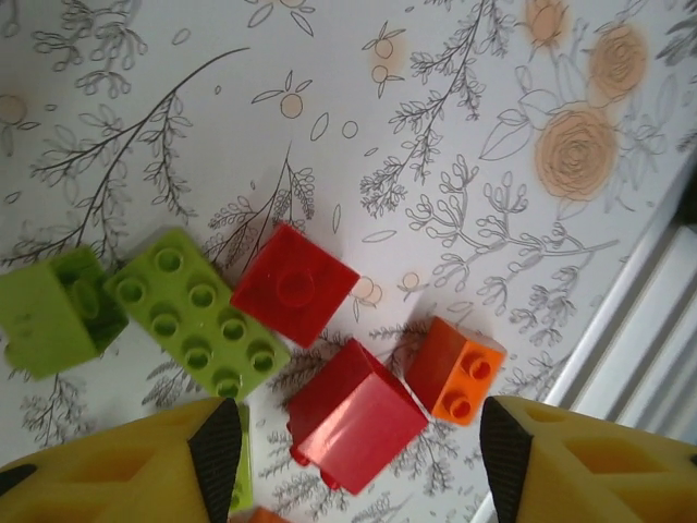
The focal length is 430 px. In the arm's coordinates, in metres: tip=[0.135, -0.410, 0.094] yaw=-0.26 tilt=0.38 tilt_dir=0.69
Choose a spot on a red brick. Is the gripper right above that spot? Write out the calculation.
Red brick: at (359, 420)
Spot straight below the gripper: (324, 341)
Offset right in the picture: about 0.010 m
Offset up in the picture: about -0.027 m
Picture right, in the arm's axes = (cos(yaw), sin(yaw)) = (cos(-0.26), sin(-0.26)) = (0.966, -0.257)
Picture up, in the arm's axes = (-sin(yaw), cos(yaw)) = (0.257, 0.966)
Move = offset right * picture right + offset up * picture up = 0.010 * (0.966, -0.257) + (-0.027) * (0.257, 0.966) = (0.003, -0.029) m
Target = tip + move = (0.135, -0.410) + (0.003, -0.029) = (0.138, -0.439) m
Distance to move = sqrt(0.003^2 + (-0.029)^2) = 0.029 m
Lined up (within 0.02 m)? 0.029 >= 0.02, so no
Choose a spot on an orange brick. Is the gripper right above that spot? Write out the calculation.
Orange brick: at (457, 368)
Spot straight below the gripper: (324, 341)
Offset right in the picture: about 0.047 m
Offset up in the picture: about -0.014 m
Picture right, in the arm's axes = (cos(yaw), sin(yaw)) = (cos(-0.26), sin(-0.26)) = (0.966, -0.257)
Picture up, in the arm's axes = (-sin(yaw), cos(yaw)) = (0.257, 0.966)
Move = offset right * picture right + offset up * picture up = 0.047 * (0.966, -0.257) + (-0.014) * (0.257, 0.966) = (0.042, -0.026) m
Target = tip + move = (0.135, -0.410) + (0.042, -0.026) = (0.177, -0.436) m
Distance to move = sqrt(0.042^2 + (-0.026)^2) = 0.049 m
Lined up (within 0.02 m)? 0.049 >= 0.02, so no
